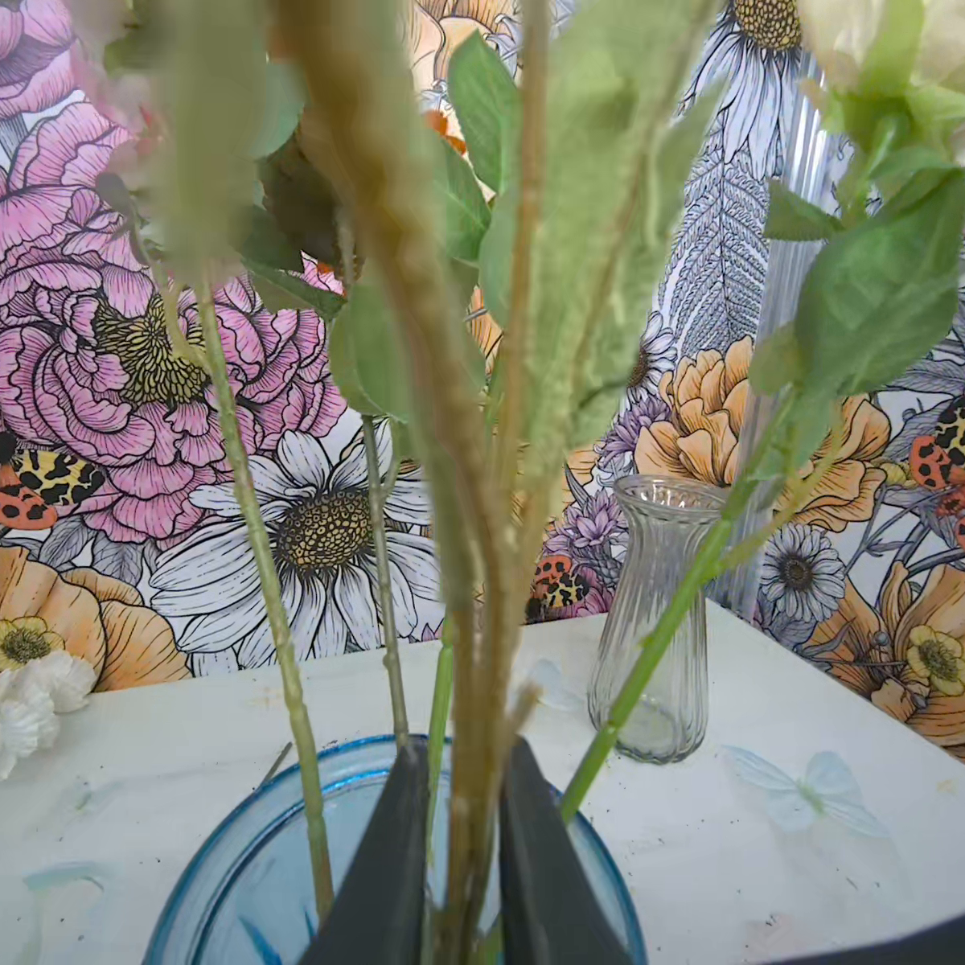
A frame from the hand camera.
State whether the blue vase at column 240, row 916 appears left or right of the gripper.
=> Left.
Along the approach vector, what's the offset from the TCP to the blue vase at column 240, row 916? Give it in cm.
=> 0.9 cm.
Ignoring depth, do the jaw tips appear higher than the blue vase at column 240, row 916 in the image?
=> Yes.
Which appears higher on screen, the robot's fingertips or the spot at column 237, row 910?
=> The robot's fingertips.
